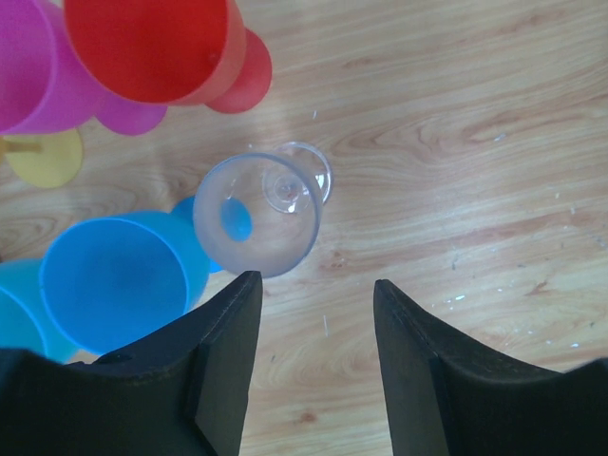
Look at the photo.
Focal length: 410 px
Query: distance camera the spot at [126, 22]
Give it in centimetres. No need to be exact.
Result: 23 cm
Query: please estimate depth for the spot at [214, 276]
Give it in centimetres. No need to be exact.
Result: 40 cm
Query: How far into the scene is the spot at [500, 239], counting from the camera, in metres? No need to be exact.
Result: 0.37 m
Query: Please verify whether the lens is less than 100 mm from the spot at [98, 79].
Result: No
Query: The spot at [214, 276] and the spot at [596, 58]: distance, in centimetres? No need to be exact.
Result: 39 cm
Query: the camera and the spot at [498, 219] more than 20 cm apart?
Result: Yes
